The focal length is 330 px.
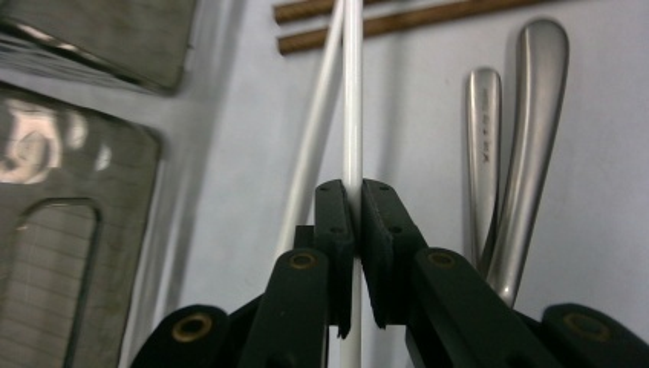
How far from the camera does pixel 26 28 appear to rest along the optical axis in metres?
0.091

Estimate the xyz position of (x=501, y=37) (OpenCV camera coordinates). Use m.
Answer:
(0.072, -0.060, 0.134)

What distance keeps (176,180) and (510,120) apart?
0.150m

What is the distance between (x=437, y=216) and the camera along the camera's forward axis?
138 millimetres

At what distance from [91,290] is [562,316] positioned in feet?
0.508

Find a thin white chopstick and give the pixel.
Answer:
(352, 92)

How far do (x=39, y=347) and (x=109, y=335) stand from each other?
0.112ft

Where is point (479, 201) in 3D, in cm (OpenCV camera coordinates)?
(6.3, 0.7, 13.4)

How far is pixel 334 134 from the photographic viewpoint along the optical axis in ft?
0.479

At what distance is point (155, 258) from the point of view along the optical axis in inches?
6.32

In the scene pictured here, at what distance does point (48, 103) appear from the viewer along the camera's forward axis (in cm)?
10.3

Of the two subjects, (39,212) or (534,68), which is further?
(534,68)

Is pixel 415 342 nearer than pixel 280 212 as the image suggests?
Yes

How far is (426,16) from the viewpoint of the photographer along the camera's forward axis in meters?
0.136

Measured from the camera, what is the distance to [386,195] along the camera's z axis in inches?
3.60

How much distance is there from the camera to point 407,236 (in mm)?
72

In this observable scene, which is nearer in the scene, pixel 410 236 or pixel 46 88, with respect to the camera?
pixel 410 236

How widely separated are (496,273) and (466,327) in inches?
3.70
